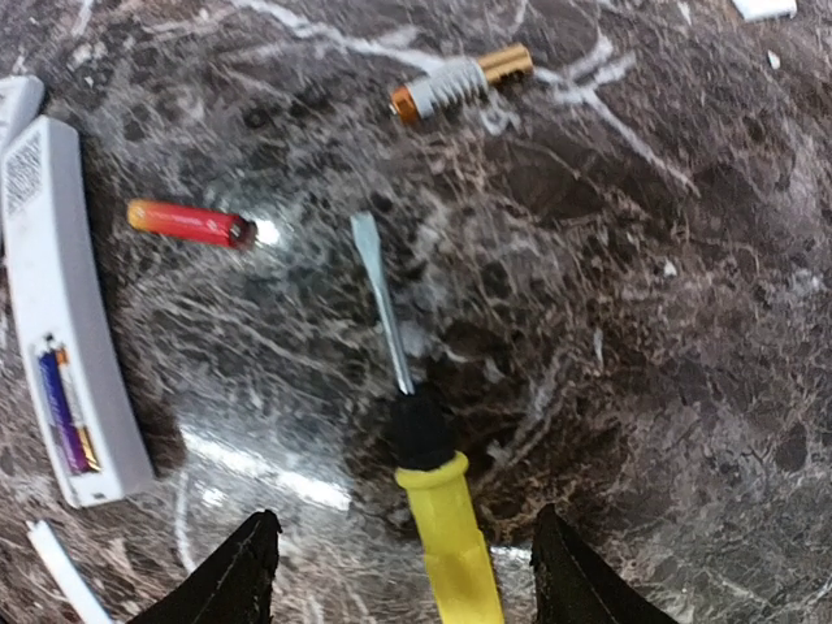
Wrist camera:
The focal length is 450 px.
[request] If you cut the picture in two and binned the half with the red battery at x=169, y=220, which half, right or left, did you bin?
A: left
B: right
[reply] A
[request] With the gripper at the image centre, which of its sides is more likely to bump the red battery at x=169, y=220, left or right?
A: left
B: right
[reply] A
